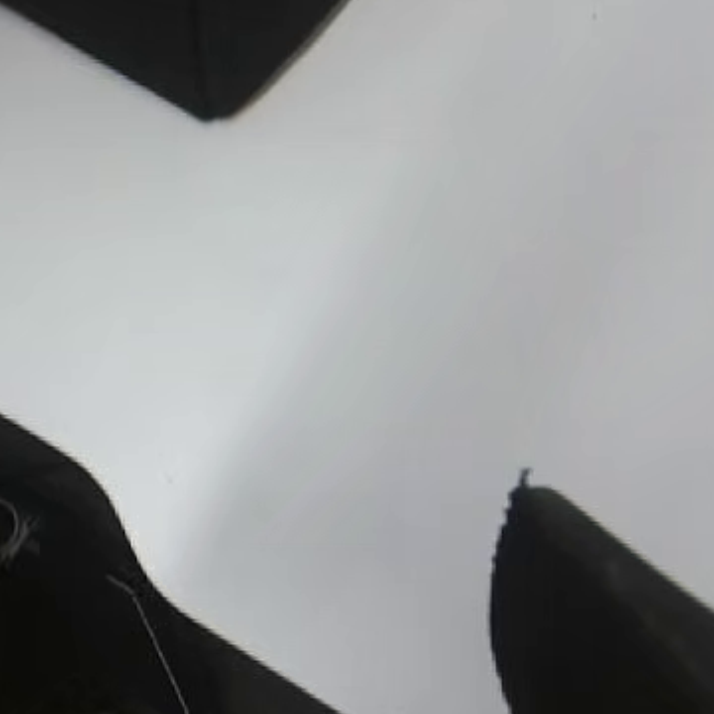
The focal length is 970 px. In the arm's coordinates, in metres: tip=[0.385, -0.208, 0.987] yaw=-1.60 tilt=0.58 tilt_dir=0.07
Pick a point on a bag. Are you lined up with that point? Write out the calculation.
Bag: pixel (181, 12)
Where the gripper would land: (275, 536)
Gap right in the picture ≈ -0.025 m
Gap up in the picture ≈ 0.156 m
Picture right, in the arm's axes = (cos(yaw), sin(yaw)) = (cos(-1.60), sin(-1.60)) = (-0.029, -1.000)
Picture up, in the arm's axes = (-sin(yaw), cos(yaw)) = (1.000, -0.029)
Move = gap right * picture right + gap up * picture up = -0.025 * (-0.029, -1.000) + 0.156 * (1.000, -0.029) = (0.157, 0.020) m
Goal = tip + move = (0.385, -0.208) + (0.157, 0.020) = (0.542, -0.188) m
Distance to move = sqrt(0.157^2 + 0.020^2) = 0.158 m
Lined up (within 0.02 m)? 0.158 >= 0.02, so no
